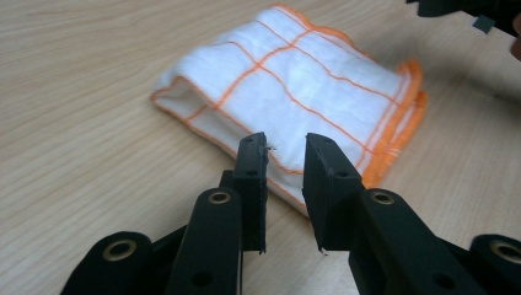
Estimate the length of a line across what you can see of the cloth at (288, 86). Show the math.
Physical size: about 13.0 cm
Opposite edges: (218, 37), (393, 161)
Size in pixels = sqrt((393 - 218)^2 + (161 - 37)^2) = 214 px
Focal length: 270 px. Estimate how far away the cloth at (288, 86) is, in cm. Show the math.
Depth = focal length * physical size / size in pixels = 270 * 13.0 / 214 = 16.4 cm
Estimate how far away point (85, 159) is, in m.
0.14
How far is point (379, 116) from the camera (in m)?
0.17
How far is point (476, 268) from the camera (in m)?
0.06
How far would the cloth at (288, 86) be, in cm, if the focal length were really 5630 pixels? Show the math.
Depth = focal length * physical size / size in pixels = 5630 * 13.0 / 214 = 342.0 cm
